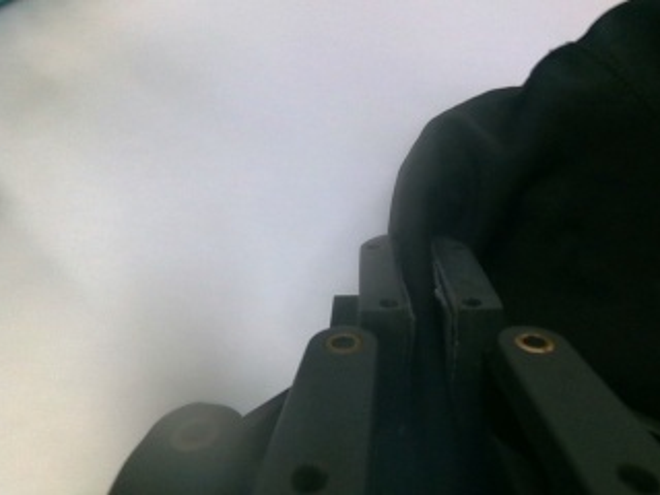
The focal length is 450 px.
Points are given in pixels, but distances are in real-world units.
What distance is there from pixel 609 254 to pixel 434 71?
0.09 metres

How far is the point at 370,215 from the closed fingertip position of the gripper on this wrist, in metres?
0.03

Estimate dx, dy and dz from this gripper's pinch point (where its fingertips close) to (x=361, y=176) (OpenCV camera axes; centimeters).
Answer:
(-0.9, -2.9, 3.0)

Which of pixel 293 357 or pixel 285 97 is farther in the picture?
pixel 285 97

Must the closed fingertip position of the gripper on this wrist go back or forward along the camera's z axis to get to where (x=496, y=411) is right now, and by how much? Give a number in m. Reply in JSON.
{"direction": "back", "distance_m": 0.043}

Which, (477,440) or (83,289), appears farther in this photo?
(83,289)

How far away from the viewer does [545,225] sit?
0.366 feet

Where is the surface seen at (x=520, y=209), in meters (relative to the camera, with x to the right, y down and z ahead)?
(0.051, -0.010, 0.116)

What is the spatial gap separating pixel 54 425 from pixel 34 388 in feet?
0.05

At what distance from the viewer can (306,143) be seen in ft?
0.50

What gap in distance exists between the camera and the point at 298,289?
0.13m

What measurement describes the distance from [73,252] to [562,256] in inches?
5.78

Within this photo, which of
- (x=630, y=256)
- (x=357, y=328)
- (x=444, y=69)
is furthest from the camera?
(x=444, y=69)

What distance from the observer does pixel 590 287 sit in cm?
9.8

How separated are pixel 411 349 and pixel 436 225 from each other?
0.04 metres

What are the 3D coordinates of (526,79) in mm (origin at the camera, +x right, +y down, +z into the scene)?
(64, -54, 139)

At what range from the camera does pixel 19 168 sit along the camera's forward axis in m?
0.18

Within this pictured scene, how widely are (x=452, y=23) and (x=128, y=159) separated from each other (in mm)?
132

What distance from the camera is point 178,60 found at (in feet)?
0.64

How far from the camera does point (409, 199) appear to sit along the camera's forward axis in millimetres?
107

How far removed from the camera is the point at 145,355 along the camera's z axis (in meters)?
0.13

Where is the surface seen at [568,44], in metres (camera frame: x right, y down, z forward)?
(0.081, -0.069, 0.145)

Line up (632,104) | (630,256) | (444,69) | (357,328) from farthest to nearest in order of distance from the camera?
(444,69) → (632,104) → (630,256) → (357,328)

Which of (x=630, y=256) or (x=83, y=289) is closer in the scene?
(x=630, y=256)

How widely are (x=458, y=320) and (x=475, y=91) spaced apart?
0.10 m

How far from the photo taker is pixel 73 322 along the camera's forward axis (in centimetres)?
13.8

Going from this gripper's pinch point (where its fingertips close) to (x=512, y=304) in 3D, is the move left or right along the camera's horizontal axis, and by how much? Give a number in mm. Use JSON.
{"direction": "right", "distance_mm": 23}
